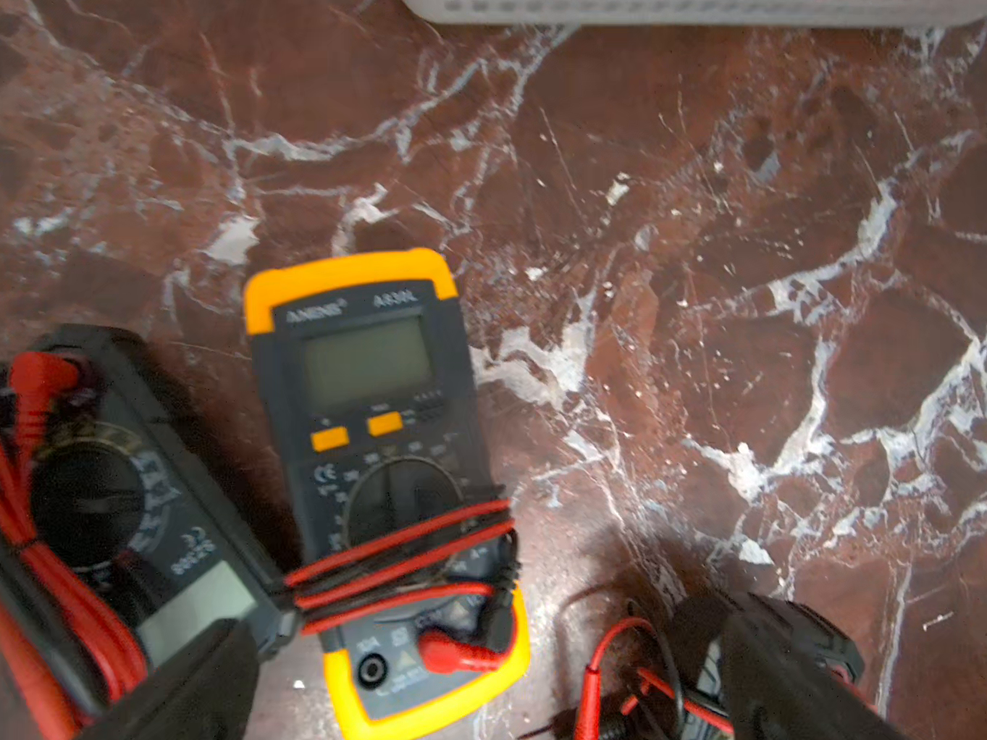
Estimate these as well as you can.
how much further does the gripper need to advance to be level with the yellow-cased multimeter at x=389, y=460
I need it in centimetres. Around 6.2 centimetres.
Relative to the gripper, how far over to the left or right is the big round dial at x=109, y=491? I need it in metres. 0.115 metres left.
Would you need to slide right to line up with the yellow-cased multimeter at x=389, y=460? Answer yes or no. No.
